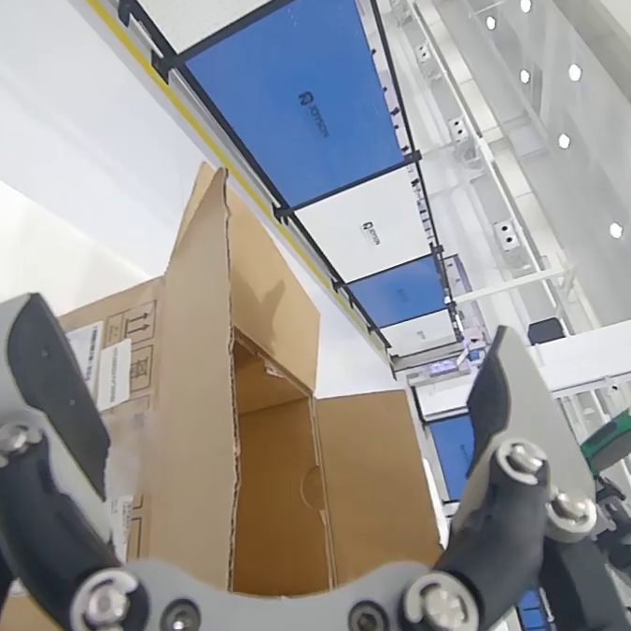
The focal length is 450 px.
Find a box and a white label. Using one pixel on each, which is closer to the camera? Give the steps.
Box: pixel (268, 487), depth ~ 54.6 cm
White label: pixel (115, 360), depth ~ 33.0 cm
Depths: 33.0 < 54.6
Closer to the camera: white label
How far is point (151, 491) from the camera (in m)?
0.247
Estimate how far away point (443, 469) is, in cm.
628.7
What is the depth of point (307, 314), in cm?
58.6
